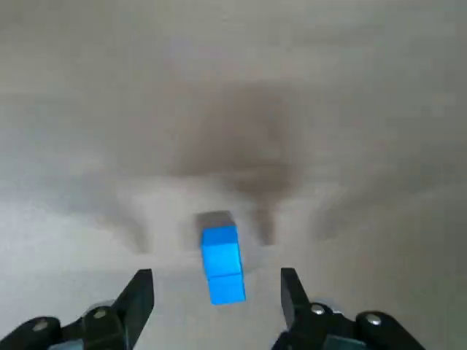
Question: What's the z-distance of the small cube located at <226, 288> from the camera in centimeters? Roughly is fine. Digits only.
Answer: 15

